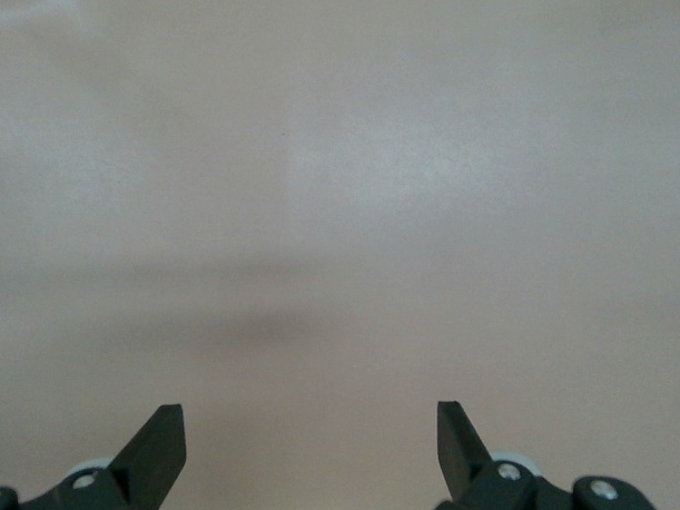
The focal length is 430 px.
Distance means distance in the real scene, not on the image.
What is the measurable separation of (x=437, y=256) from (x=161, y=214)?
0.41 metres

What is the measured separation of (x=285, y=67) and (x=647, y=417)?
0.75 metres

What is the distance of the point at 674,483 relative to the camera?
671mm

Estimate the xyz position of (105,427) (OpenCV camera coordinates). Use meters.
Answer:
(-0.362, 0.265, 0.659)

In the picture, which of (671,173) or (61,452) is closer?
(671,173)

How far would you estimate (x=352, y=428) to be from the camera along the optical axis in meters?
0.66

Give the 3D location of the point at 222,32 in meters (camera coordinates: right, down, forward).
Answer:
(-0.163, -0.306, 0.588)

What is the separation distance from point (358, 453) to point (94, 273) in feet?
1.59

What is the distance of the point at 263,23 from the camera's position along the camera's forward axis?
0.59 m

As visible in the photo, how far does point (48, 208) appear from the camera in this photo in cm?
61.7

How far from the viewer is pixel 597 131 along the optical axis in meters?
0.60

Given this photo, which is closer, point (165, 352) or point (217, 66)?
point (217, 66)

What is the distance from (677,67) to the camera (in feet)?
1.94

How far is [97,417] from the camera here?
25.86 inches

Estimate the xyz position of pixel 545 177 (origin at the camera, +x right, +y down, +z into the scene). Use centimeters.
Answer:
(29.4, -11.1, 61.1)

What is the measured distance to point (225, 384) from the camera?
652 millimetres

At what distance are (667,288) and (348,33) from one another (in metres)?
0.59

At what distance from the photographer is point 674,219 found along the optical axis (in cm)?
61.8

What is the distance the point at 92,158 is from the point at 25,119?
10.7 cm

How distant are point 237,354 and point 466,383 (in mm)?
349
